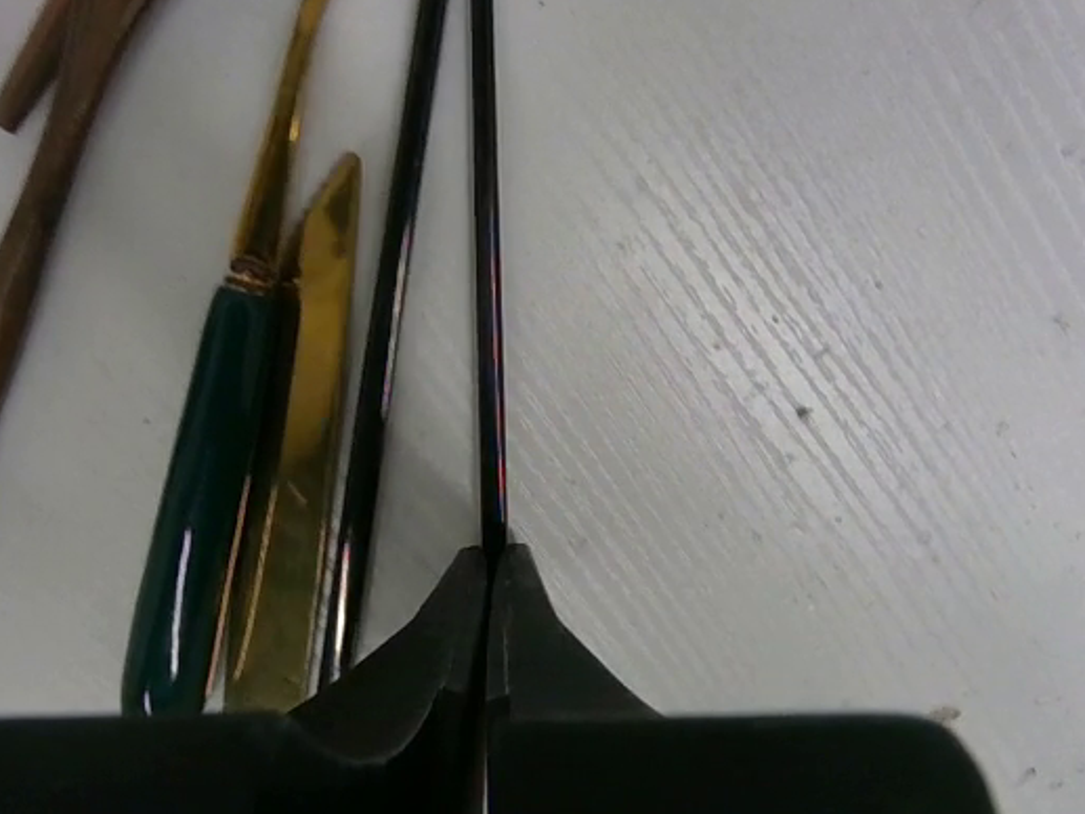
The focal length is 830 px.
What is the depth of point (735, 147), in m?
0.135
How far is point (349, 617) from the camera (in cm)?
15.1
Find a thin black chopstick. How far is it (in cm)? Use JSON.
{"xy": [351, 550], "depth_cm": 14.8}
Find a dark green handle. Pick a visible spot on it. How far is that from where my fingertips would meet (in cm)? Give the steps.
Where the fingertips would meet: pixel (497, 564), depth ~ 14.9 cm
Dark green handle: pixel (175, 628), depth ~ 14.2 cm
Ahead = object depth - fingertip depth = 14.2 - 14.9 = -0.7 cm
Right of the fingertips ~ -5.5 cm
Down from the fingertips ~ 1.0 cm
Distance = sqrt(ahead**2 + right**2 + down**2) = sqrt((-0.7)**2 + (-5.5)**2 + 1.0**2) = 5.6 cm
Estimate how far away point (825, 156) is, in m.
0.136
